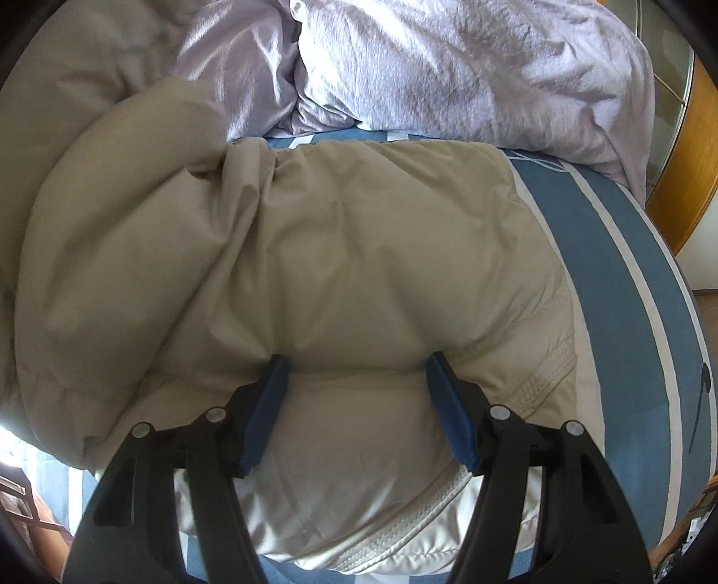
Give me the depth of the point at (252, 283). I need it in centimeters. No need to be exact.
11 cm
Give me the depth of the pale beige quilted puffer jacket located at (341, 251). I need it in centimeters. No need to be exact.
12 cm
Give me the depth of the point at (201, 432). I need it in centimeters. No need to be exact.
6 cm
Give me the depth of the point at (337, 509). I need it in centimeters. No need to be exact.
9 cm
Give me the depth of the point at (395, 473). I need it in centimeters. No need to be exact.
10 cm
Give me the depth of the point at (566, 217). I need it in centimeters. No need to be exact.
22 cm
